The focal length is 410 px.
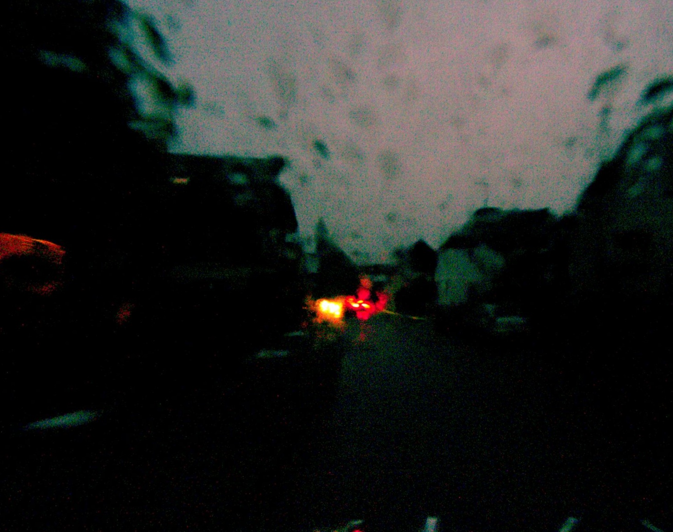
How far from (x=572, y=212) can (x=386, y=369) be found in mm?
8946

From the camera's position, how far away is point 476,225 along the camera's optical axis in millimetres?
32413

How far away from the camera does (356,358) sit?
41.7 feet

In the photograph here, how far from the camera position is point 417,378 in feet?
28.6

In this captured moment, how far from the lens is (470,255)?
30845 mm

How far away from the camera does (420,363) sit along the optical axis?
35.0ft

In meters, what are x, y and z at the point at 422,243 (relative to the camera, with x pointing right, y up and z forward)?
(13.51, 3.40, 60.57)

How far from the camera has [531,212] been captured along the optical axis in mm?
31454

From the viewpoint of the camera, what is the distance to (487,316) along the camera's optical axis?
40.8ft

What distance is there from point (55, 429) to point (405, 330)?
18.3 metres

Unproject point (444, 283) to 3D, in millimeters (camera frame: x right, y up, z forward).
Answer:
(9109, -1285, 32480)

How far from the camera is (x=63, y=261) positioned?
12188mm

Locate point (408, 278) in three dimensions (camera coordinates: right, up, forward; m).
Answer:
(11.38, -1.78, 60.72)

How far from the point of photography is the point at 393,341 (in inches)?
680

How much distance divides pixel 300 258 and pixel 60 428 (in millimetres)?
44414

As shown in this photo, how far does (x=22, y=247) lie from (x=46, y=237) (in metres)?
0.51
